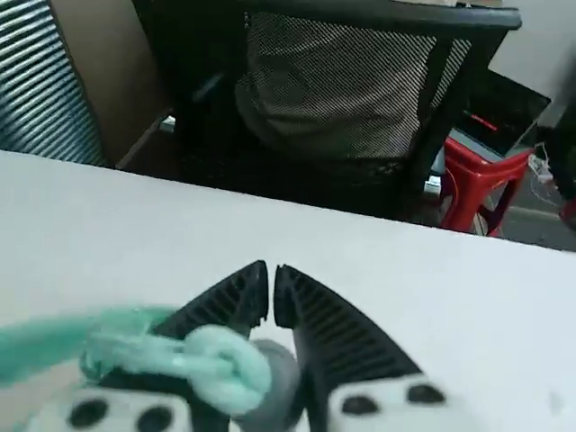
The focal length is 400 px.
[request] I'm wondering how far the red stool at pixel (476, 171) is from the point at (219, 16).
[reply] 32.0 inches
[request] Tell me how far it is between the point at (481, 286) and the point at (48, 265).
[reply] 15.0 inches
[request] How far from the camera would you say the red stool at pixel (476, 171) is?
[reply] 43.4 inches
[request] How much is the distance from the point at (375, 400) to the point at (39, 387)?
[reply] 10.7 inches
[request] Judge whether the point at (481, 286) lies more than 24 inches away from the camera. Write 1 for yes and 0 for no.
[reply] 0
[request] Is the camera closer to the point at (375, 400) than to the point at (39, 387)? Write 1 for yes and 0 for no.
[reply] 1
